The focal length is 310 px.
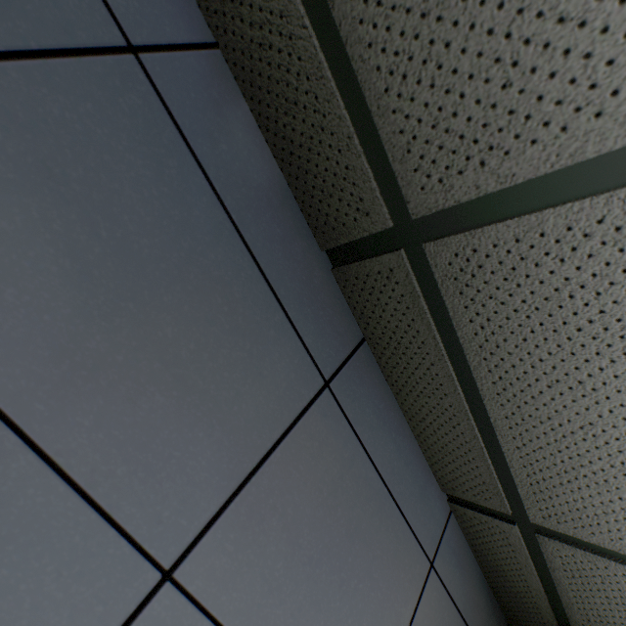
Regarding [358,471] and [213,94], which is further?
[358,471]

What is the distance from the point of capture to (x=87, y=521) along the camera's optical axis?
0.48m

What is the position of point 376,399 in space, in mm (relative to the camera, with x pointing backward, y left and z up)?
(-962, -194, -266)

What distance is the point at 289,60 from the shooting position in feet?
2.06

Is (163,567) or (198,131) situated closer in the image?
(163,567)

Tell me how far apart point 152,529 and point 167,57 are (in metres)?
0.89

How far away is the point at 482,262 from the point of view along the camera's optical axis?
62cm

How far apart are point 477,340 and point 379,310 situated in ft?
0.82

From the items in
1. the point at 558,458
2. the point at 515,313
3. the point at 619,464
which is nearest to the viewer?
the point at 515,313

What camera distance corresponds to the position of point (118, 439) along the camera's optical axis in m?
0.51

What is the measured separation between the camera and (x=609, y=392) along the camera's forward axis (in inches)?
24.0

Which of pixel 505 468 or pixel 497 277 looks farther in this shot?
pixel 505 468

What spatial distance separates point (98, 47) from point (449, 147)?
2.09 ft

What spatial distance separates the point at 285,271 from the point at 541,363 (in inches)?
23.6

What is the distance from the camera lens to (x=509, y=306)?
2.08ft

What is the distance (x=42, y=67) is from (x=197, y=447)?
0.68 m

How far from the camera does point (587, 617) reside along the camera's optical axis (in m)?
1.06

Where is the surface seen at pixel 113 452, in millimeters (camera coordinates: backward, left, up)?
(-507, 323, -226)

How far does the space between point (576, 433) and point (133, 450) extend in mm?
909

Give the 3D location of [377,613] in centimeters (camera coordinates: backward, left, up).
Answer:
(-88, -18, -84)

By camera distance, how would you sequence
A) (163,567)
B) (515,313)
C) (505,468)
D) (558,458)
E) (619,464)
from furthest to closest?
(505,468) > (558,458) > (619,464) > (515,313) > (163,567)

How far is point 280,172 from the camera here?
792 millimetres

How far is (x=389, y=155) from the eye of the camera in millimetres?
611
